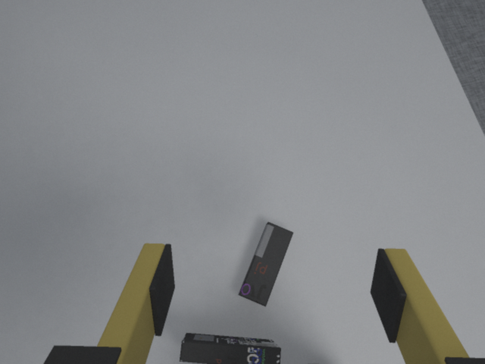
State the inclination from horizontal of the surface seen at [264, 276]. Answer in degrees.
0
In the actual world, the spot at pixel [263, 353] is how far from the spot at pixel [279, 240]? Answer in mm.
73
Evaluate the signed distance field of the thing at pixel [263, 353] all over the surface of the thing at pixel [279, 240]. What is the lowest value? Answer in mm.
21
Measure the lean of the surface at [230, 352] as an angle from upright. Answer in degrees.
90
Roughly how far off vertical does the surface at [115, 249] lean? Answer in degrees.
90
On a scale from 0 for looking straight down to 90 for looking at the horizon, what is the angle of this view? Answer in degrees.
15
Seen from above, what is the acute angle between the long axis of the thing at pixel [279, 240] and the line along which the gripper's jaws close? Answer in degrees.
69
